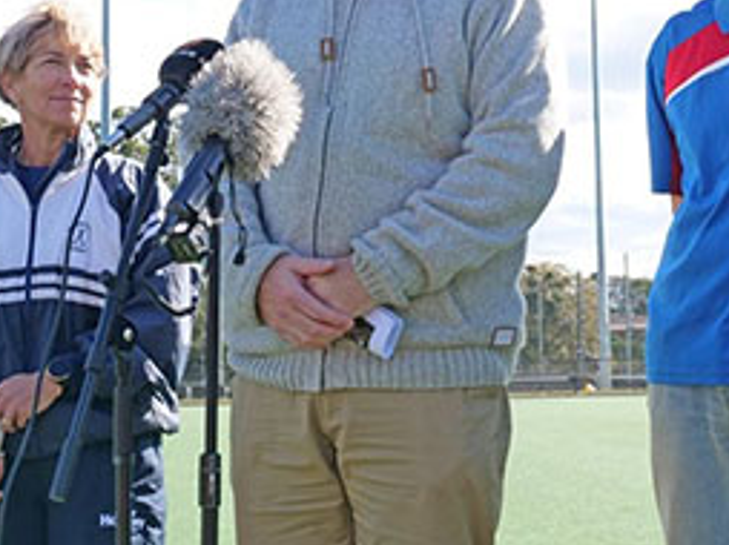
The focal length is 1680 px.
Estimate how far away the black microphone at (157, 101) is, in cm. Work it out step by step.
Opposite edges: (205, 37), (117, 150)
True span across the line of sight ~ 27.5 cm
Span in pixels = sqrt((205 - 117)**2 + (150 - 37)**2) = 143 px
Depth = focal length * true span / span in pixels = 1680 * 27.5 / 143 = 323.1 cm
